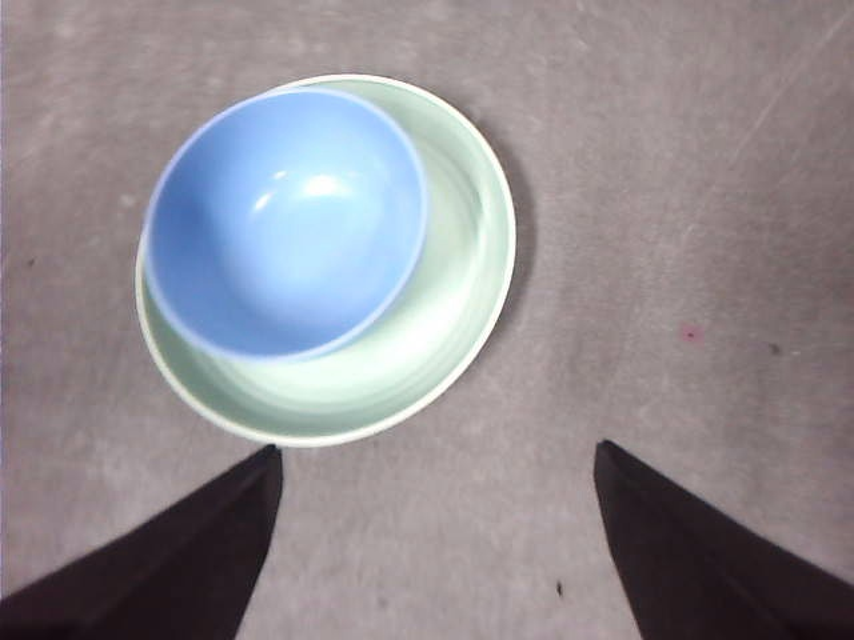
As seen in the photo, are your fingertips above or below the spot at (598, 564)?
above
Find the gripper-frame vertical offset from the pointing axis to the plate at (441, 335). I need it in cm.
down 4.8 cm
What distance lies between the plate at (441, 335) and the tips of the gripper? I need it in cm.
18.7 cm
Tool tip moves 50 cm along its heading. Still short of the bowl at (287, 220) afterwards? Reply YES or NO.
NO
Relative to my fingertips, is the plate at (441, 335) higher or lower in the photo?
higher
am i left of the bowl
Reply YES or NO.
NO
